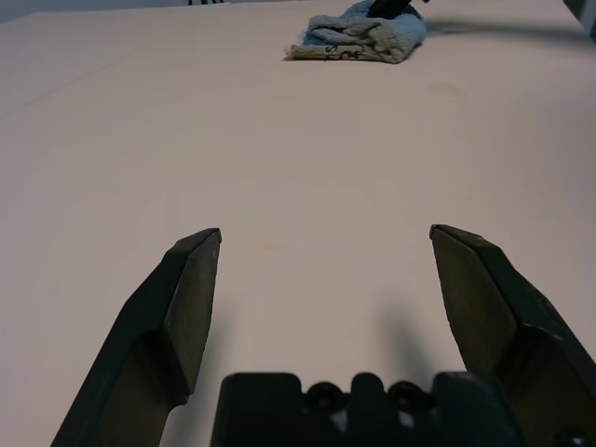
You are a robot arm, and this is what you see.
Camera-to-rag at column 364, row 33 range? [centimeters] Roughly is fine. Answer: 43 centimetres.
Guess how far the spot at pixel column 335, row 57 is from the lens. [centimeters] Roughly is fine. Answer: 46 centimetres, roughly.
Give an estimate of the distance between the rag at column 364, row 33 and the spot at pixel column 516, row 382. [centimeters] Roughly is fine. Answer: I'd say 43 centimetres.
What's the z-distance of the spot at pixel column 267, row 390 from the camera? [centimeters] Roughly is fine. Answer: It's roughly 6 centimetres from the lens.
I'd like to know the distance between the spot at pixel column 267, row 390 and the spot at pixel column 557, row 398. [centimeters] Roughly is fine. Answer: It's about 6 centimetres.
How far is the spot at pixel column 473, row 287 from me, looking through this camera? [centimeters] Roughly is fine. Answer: Looks like 10 centimetres.
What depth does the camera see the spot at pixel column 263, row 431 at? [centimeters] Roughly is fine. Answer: 6 centimetres.
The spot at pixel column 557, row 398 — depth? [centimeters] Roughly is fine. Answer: Maybe 7 centimetres.
